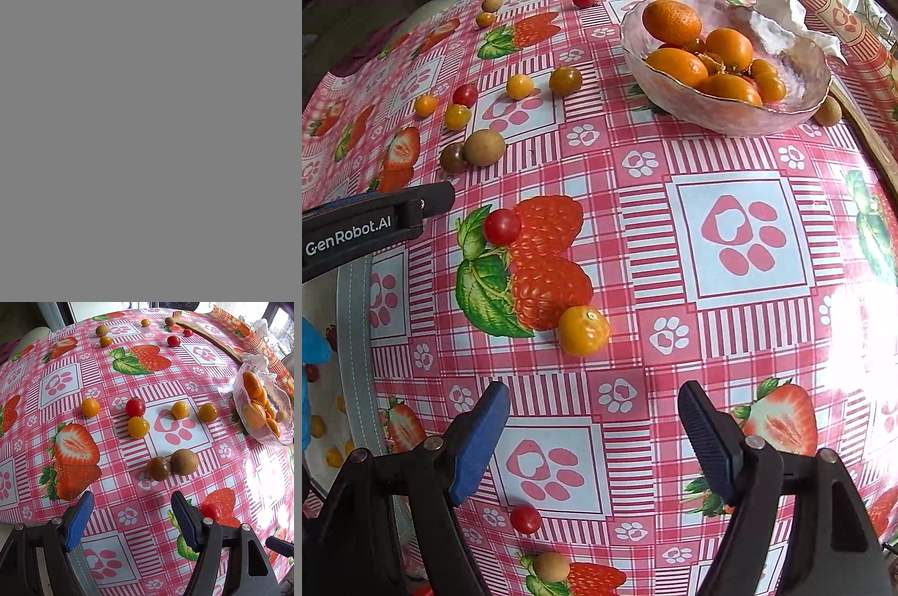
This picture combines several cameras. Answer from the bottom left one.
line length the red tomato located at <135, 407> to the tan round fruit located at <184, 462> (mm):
72
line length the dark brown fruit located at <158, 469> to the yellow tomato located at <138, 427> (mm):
44
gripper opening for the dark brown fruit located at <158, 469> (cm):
2
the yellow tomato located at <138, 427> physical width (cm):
2
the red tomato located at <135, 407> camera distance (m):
0.14
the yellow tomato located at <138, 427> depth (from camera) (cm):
13
